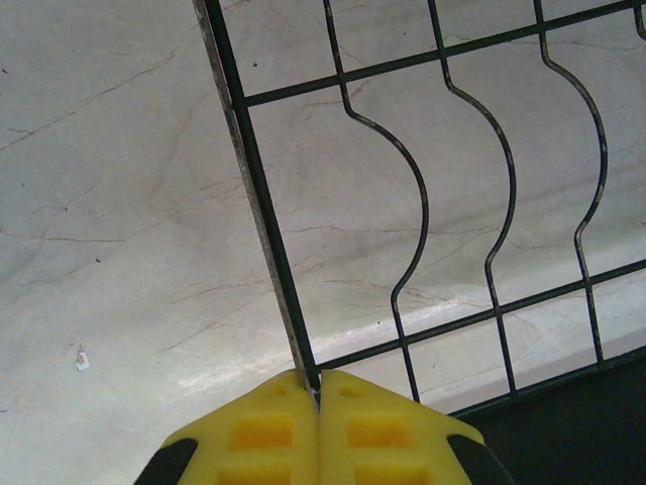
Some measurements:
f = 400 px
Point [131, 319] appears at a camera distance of 165 millimetres.
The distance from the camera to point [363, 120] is 163 millimetres.
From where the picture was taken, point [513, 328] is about 194 millimetres away.
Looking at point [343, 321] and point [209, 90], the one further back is point [343, 321].
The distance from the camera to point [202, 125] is 155 millimetres.
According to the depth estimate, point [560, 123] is 177 millimetres from the camera.
